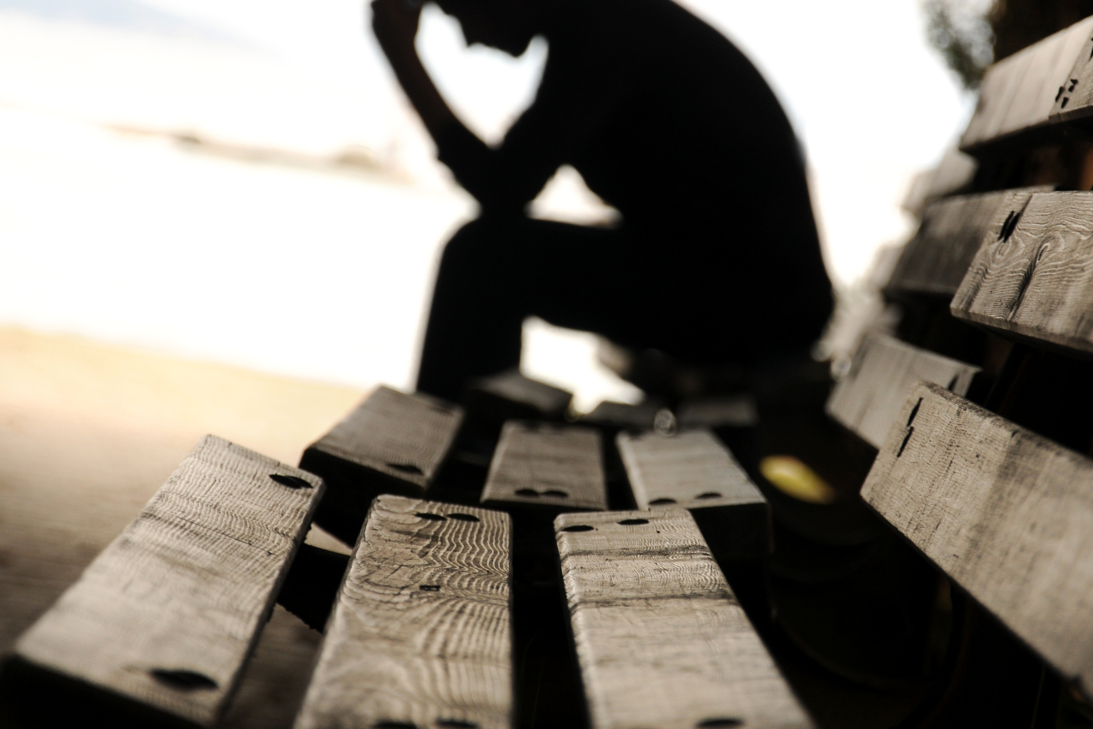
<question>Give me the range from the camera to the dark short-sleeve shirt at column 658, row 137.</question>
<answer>220 cm.</answer>
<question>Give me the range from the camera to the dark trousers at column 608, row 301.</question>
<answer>210 cm.</answer>
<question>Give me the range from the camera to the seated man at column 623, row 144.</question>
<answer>222 cm.</answer>
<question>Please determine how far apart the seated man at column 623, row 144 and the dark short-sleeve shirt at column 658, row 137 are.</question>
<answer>6 cm.</answer>
